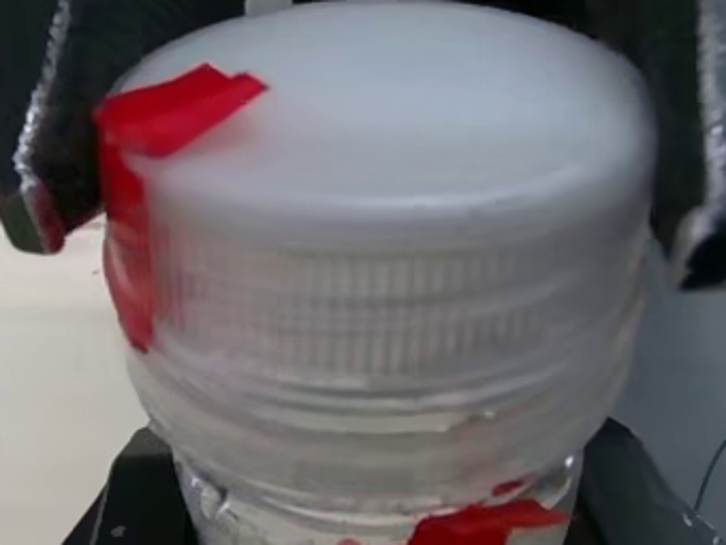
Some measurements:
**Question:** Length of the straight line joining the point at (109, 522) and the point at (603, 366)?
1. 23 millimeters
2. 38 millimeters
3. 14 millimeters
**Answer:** 2. 38 millimeters

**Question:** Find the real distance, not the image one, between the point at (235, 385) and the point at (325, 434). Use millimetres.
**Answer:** 6 millimeters

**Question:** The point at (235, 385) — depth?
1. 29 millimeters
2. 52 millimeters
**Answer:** 2. 52 millimeters

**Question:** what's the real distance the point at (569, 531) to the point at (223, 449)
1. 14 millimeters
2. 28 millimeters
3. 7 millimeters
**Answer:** 2. 28 millimeters

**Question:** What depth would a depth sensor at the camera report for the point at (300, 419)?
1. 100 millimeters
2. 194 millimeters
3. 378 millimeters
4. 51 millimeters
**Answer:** 4. 51 millimeters

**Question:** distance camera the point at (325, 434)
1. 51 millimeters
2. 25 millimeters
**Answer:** 1. 51 millimeters

